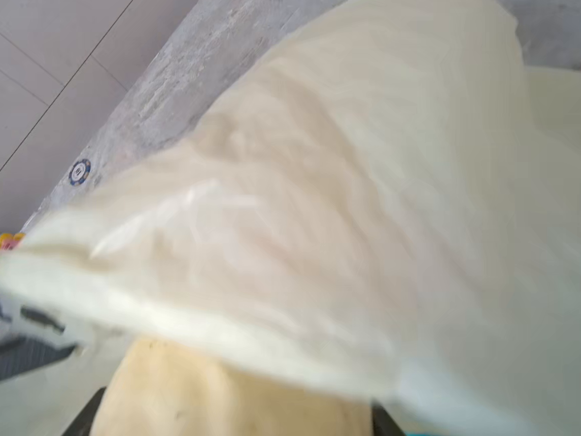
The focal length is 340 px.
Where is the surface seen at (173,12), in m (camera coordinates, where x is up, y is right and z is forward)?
(0.322, -0.199, 0.540)

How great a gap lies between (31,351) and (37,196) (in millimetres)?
540

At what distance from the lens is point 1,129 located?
0.441 metres

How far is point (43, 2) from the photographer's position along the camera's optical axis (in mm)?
413

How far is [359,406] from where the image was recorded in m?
0.081

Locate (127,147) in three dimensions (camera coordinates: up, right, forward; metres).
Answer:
(0.091, -0.230, 0.444)

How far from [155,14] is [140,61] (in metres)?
0.073

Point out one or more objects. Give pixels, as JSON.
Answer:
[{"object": "pale cream fruit", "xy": [221, 419]}]

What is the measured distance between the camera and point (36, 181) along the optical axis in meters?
0.506

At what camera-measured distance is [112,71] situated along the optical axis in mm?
520

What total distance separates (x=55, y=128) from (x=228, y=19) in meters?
0.318

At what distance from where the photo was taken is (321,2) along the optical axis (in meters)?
0.407

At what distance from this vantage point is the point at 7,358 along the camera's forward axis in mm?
101

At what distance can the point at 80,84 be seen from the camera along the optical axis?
0.494 m

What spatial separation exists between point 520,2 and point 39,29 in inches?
22.00
